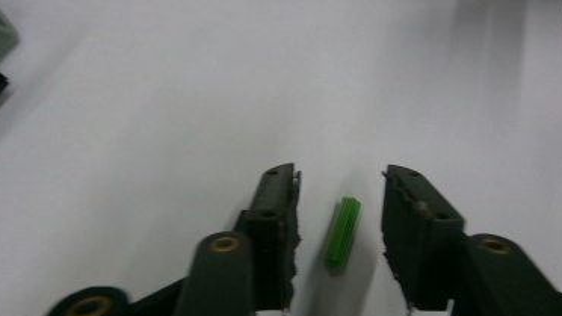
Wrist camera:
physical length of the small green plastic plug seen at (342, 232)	2.6 centimeters
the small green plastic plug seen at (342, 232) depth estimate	11.2 centimeters
